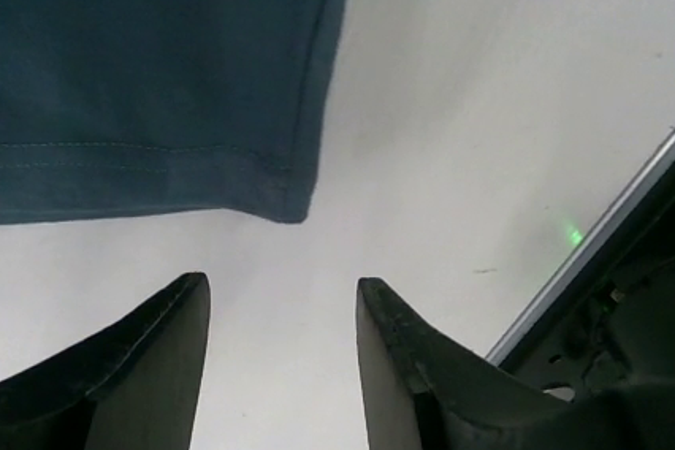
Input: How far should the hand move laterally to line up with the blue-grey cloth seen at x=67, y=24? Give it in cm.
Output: left by 4.5 cm
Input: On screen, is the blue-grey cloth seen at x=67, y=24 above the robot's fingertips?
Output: yes
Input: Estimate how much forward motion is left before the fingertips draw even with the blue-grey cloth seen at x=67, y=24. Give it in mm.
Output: 32 mm
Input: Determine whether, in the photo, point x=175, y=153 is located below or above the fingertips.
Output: above
